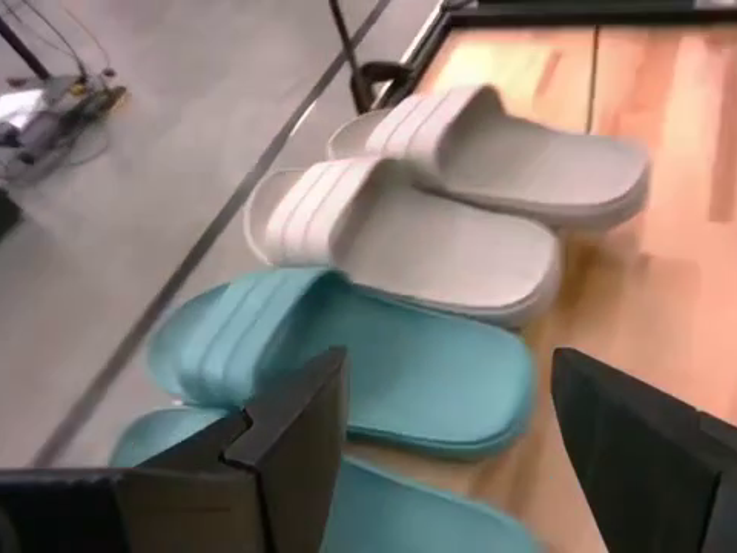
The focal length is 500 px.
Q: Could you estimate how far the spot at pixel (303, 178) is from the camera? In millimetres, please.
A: 385mm
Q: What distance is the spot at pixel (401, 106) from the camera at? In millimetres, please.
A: 402mm
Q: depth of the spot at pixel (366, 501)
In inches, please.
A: 9.8in
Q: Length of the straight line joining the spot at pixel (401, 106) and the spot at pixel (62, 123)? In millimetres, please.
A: 2897mm
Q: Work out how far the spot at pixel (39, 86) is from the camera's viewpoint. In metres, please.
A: 2.841m
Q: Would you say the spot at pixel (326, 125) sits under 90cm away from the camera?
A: no
